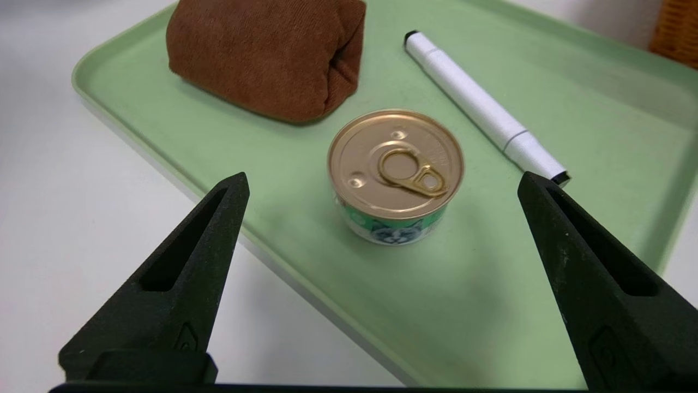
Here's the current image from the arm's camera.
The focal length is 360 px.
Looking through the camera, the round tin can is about 17.5 cm away.
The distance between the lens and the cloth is 20.4 cm.
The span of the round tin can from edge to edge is 6.5 cm.
